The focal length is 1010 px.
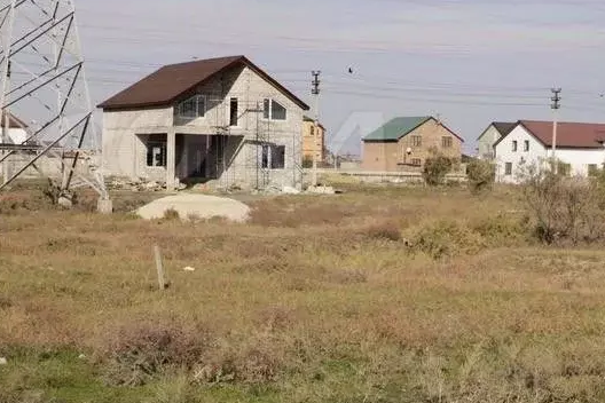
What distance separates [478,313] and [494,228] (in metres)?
12.6

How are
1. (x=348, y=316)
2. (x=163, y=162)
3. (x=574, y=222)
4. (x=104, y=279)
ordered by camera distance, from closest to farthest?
1. (x=348, y=316)
2. (x=104, y=279)
3. (x=574, y=222)
4. (x=163, y=162)

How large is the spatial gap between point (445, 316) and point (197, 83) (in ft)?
120

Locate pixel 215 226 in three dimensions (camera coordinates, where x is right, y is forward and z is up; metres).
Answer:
(-2.42, 28.03, -0.69)

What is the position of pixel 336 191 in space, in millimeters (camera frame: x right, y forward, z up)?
(1658, 49522, 475)

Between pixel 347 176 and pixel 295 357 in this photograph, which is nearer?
pixel 295 357

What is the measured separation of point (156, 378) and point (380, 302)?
5.53 m

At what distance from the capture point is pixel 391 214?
106ft

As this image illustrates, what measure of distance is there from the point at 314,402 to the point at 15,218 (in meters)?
20.1

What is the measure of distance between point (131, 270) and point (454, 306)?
6.11 meters

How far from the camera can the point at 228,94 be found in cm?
5054

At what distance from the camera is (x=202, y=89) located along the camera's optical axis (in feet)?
163

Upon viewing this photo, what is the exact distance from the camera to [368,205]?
125 ft

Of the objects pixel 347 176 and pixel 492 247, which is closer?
pixel 492 247

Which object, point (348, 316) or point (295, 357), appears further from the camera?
point (348, 316)

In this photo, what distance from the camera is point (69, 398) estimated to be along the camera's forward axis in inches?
376

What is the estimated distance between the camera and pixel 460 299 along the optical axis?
51.4 ft

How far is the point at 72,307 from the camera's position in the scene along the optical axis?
45.7ft

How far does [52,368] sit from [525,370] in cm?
498

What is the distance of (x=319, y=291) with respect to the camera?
16.4 meters

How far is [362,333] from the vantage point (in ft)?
40.9

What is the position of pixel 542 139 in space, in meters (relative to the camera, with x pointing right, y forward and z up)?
(18.32, 77.23, 4.76)

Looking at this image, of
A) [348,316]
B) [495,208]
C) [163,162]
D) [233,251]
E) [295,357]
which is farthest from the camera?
[163,162]
